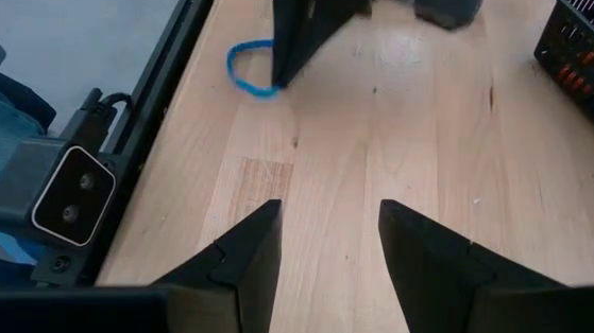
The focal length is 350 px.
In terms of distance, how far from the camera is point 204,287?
58 millimetres

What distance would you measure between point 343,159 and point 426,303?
157 millimetres

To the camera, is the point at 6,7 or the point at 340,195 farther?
the point at 6,7

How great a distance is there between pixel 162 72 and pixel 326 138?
0.437 feet

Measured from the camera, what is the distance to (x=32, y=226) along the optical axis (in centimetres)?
15.3

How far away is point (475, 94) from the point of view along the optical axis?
0.255 metres

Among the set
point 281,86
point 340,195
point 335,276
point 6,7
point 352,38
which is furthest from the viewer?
point 6,7

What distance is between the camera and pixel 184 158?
0.746 ft

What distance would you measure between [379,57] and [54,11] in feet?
5.534

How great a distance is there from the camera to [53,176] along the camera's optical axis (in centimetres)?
16.0

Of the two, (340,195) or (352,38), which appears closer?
(340,195)

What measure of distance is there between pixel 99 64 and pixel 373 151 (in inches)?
54.52

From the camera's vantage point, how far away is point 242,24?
11.24 inches

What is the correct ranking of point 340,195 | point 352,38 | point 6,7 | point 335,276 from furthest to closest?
1. point 6,7
2. point 352,38
3. point 340,195
4. point 335,276

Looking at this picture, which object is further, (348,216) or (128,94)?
(128,94)

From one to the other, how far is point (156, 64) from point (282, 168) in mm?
130

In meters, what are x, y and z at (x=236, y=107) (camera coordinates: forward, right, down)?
(0.247, -0.043, -0.042)

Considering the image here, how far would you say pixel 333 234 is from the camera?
8.09 inches

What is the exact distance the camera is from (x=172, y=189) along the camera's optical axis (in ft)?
0.714

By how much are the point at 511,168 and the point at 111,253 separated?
0.256 meters

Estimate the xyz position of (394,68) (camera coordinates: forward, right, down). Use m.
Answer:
(0.265, 0.076, -0.077)

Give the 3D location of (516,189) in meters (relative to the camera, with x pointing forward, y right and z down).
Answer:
(0.220, 0.142, 0.015)

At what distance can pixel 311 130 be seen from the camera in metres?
0.238
